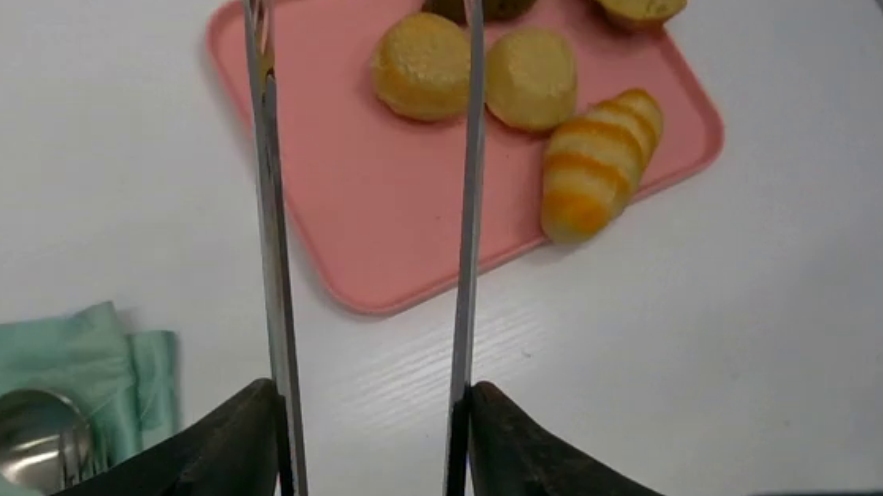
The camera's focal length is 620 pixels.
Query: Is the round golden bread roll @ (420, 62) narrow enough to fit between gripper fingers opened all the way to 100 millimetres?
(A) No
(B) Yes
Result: B
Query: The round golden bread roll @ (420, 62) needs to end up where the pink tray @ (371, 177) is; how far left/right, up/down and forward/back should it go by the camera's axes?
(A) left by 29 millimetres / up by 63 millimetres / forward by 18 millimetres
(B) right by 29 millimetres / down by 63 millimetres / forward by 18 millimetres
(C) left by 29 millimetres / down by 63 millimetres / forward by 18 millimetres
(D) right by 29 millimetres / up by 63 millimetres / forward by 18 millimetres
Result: C
